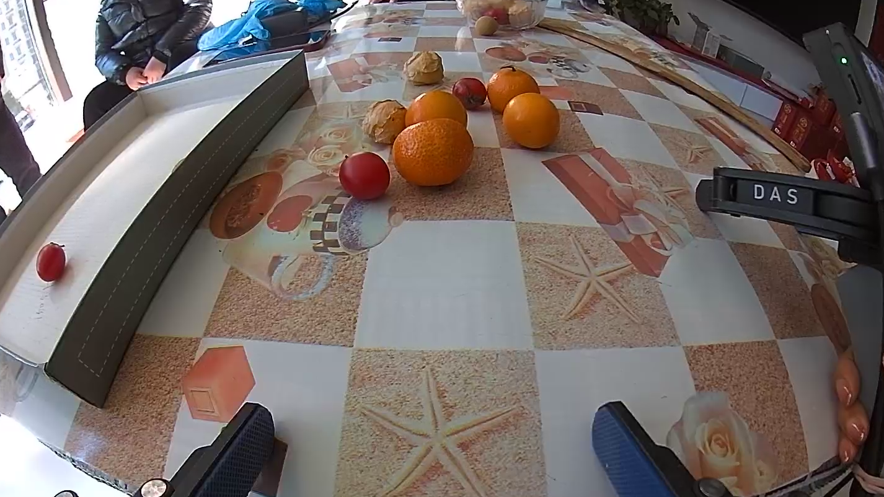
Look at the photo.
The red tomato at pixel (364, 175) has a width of 0.9in.
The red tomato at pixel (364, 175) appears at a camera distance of 6.5in.
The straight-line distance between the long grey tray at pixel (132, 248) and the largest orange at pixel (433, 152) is 5.5in.
